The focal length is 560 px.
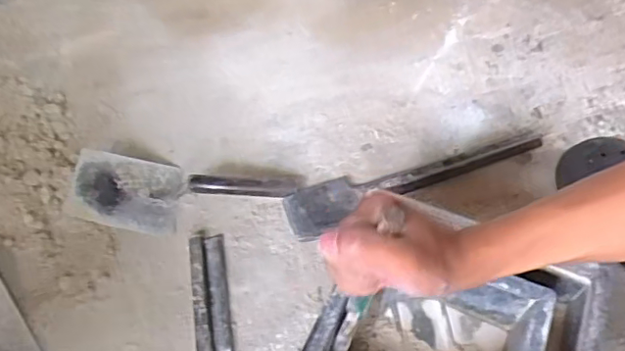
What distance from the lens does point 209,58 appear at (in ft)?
2.813

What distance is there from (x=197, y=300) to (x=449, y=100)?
1.419 feet

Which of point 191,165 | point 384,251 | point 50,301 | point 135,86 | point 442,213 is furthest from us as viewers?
point 135,86

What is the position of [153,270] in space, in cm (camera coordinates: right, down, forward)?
(-19.8, 11.7, 69.7)

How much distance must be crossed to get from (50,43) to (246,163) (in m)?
0.437

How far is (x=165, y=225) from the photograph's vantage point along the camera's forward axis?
718 mm

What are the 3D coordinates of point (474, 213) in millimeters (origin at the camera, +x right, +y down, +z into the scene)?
(201, 47, 695)

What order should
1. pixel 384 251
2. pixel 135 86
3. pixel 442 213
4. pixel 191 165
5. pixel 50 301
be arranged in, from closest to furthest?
pixel 384 251 < pixel 442 213 < pixel 50 301 < pixel 191 165 < pixel 135 86

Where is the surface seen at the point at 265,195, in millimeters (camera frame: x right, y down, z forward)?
(-59, 26, 716)

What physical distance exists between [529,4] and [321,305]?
0.608 meters

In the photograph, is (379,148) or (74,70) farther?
(74,70)

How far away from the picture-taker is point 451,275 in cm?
37.1

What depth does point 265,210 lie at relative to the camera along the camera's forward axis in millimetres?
722

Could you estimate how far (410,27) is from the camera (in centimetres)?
87.6

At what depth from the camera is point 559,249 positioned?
0.367m

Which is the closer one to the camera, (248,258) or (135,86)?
(248,258)

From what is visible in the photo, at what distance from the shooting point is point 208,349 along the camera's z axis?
2.018 feet

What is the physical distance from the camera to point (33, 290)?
2.264 ft

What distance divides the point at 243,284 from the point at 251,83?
311 millimetres

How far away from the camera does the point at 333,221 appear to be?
0.669 metres

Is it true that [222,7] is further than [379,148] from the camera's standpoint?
Yes

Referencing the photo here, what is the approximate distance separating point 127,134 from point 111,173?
9.4 cm

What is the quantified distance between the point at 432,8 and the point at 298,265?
481 millimetres
